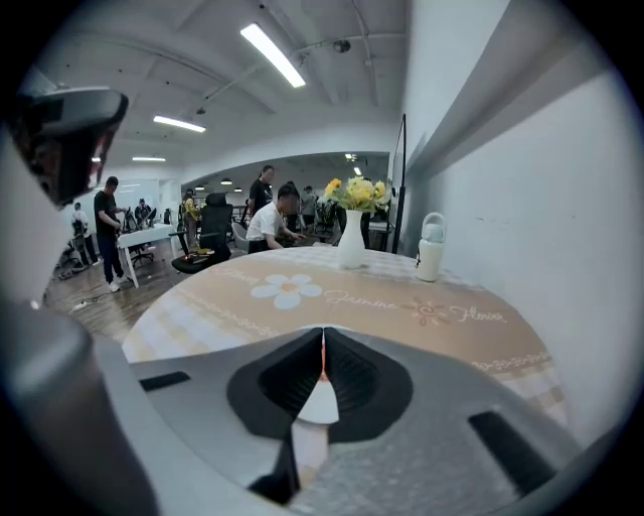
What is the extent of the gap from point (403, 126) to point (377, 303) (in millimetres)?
1277

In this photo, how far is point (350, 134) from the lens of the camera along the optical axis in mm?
2466

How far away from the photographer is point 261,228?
149.1cm

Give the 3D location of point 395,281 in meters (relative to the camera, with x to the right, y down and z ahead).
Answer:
(0.238, 0.082, 0.462)

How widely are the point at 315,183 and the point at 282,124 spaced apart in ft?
7.962

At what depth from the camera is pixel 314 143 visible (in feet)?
9.054

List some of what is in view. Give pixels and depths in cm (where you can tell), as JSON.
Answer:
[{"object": "plate", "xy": [320, 405]}, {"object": "white jug", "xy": [431, 247], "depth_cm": 43.1}]

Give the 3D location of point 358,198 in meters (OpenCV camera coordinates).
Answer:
(0.123, -0.196, 0.489)

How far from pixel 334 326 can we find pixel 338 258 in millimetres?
325

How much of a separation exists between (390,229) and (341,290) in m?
1.867

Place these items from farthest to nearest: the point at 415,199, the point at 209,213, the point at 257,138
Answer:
the point at 257,138 > the point at 415,199 > the point at 209,213

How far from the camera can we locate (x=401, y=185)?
0.963m

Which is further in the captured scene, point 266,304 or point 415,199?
point 415,199

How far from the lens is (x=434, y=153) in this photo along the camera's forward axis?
2.953 ft

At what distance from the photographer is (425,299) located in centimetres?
35.2

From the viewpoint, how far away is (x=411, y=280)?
46.6cm

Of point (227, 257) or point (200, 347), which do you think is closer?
point (200, 347)

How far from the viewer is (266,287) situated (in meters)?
0.398
